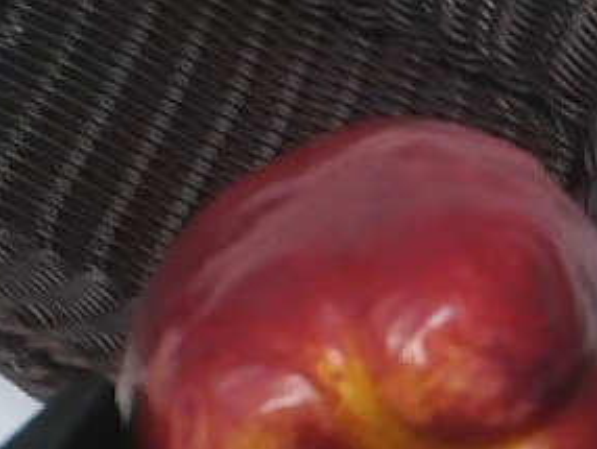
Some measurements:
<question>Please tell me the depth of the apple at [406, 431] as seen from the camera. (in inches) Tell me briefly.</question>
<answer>Approximately 3.7in.</answer>
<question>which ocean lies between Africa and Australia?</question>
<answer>The Indian Ocean lies between them.</answer>
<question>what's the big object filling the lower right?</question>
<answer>red and yellow fruit, probably an apple</answer>
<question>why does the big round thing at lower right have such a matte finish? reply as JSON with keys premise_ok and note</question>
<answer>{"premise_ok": false, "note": "It isn't matte, the surface is glossy with bright highlights."}</answer>
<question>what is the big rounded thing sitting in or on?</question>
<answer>in a dark woven basket</answer>
